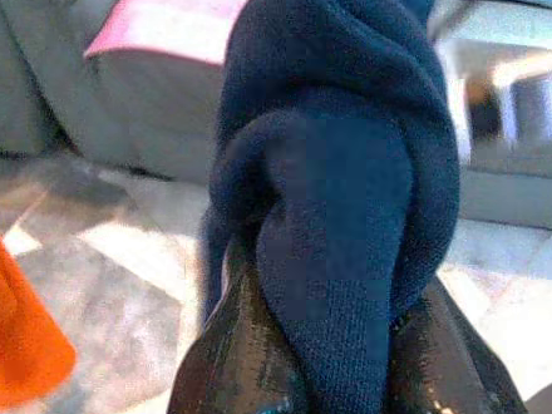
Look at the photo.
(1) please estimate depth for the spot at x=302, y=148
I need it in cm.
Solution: 6.8 centimeters, roughly.
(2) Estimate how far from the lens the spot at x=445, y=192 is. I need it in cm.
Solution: The depth is 6.8 centimeters.
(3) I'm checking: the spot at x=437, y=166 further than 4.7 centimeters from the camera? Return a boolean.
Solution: true
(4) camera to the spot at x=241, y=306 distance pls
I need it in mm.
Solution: 66 millimeters or so.
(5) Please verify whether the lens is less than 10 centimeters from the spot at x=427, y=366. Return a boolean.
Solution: true
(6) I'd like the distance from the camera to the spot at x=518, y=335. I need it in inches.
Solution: Estimated at 39.7 inches.
